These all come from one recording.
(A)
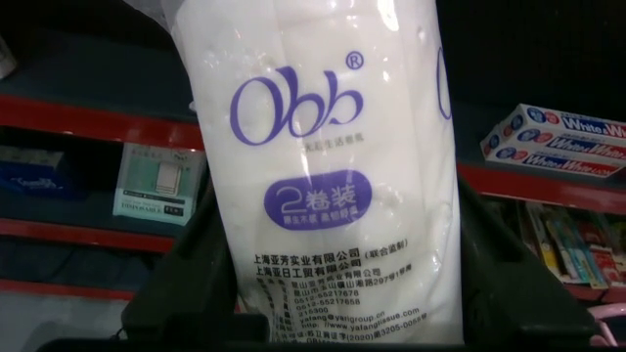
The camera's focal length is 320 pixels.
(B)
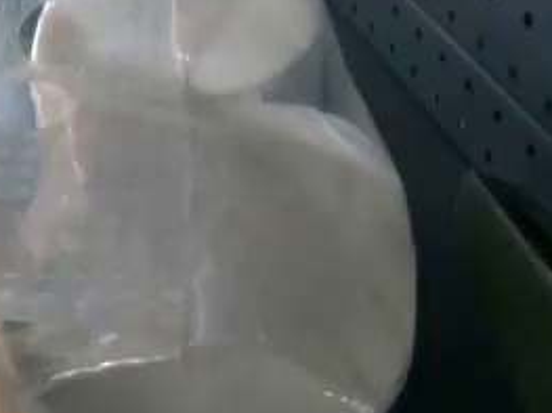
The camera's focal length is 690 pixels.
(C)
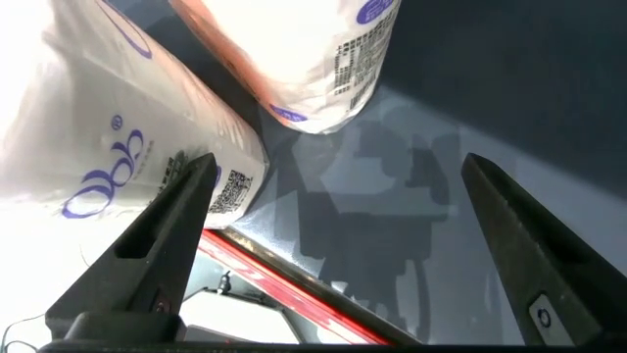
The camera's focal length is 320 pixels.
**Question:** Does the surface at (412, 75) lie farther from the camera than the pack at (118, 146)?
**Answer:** yes

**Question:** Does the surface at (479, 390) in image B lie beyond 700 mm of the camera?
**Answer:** no

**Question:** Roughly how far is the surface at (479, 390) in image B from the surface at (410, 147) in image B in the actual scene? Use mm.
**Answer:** It comes to 136 mm.

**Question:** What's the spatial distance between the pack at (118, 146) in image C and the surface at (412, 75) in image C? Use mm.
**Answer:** It's about 192 mm.

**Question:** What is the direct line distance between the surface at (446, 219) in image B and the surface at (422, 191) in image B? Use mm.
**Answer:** About 20 mm, straight-line.

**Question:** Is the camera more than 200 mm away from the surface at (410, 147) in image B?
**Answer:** yes

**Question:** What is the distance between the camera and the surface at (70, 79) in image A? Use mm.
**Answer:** 437 mm, roughly.

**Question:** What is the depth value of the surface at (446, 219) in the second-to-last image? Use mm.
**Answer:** Somewhere near 333 mm.

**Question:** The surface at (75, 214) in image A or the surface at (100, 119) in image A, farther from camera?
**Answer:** It would be the surface at (75, 214) in image A.

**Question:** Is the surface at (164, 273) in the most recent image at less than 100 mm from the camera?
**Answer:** yes

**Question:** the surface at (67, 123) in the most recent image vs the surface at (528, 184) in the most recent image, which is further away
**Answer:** The farther one is the surface at (528, 184) in the most recent image.

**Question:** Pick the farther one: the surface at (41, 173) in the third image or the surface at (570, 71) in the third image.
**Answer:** The surface at (570, 71) in the third image lies farther out.

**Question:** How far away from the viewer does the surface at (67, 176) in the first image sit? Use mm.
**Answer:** About 702 mm.

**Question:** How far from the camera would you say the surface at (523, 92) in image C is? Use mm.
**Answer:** Its depth is about 215 mm.

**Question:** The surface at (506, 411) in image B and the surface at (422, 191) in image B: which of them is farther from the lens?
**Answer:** It's the surface at (422, 191) in image B.

